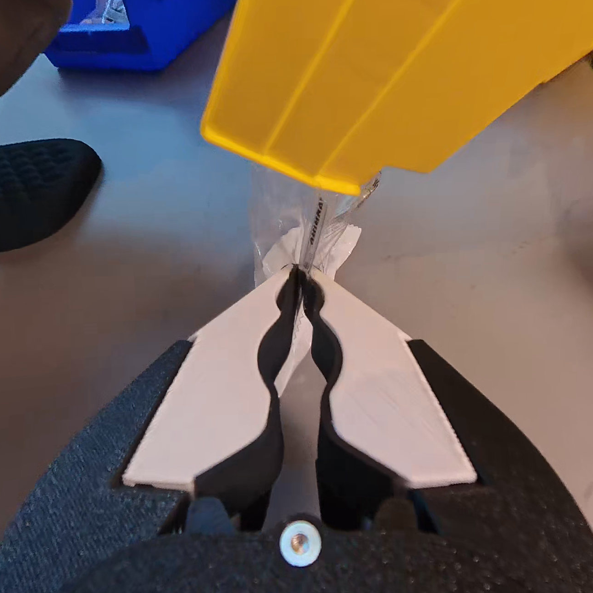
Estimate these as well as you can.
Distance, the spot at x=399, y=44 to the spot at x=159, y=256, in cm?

20.5

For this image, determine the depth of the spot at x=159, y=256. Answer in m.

0.260

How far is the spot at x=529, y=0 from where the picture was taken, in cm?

9.3

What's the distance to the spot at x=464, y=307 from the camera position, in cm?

19.0

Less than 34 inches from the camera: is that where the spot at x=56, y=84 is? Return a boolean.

True

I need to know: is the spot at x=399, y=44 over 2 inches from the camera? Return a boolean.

True

